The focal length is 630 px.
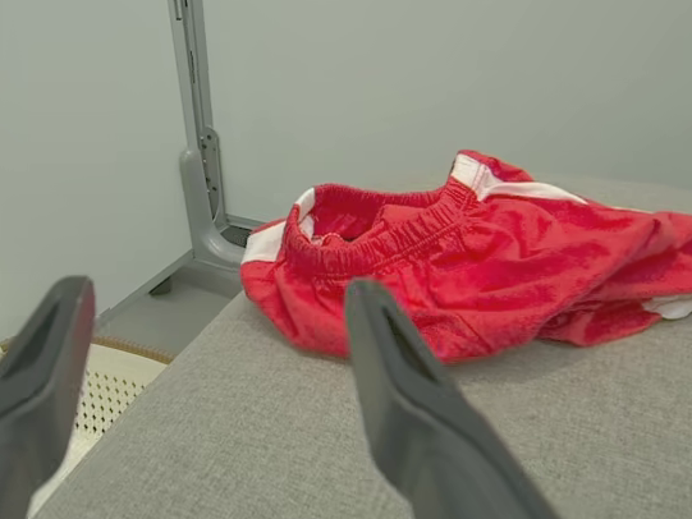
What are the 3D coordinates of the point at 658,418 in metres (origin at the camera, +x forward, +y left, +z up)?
(0.298, -0.129, -0.068)

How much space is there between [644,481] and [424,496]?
8.73 inches

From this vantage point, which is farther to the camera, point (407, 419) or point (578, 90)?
point (578, 90)

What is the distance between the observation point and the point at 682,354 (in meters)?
0.332

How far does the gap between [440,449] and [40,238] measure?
695 mm

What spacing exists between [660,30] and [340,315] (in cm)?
57.3

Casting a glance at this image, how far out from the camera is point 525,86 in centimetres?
80.6

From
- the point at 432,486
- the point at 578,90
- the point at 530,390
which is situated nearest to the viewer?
the point at 432,486

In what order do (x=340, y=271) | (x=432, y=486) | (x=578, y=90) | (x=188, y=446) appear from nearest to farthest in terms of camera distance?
1. (x=432, y=486)
2. (x=188, y=446)
3. (x=340, y=271)
4. (x=578, y=90)

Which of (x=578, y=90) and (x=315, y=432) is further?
(x=578, y=90)

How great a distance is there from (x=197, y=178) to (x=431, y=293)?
63.1cm

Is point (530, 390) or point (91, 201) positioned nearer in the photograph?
point (530, 390)

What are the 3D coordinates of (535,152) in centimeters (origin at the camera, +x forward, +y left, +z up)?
(84.0, -22.5, 13.0)

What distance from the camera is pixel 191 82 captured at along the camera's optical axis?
0.940 meters

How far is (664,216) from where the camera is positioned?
1.088ft

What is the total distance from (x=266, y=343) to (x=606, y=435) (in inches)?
6.47

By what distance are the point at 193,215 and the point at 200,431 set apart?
0.673 m

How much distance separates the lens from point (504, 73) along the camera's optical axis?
2.654 ft

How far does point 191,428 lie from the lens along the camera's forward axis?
0.970ft

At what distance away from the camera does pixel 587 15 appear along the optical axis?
0.750 metres

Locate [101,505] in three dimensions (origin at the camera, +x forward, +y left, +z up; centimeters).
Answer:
(26.0, 10.6, -11.1)

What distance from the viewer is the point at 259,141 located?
98.5 centimetres

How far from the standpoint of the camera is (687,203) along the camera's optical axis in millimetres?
481
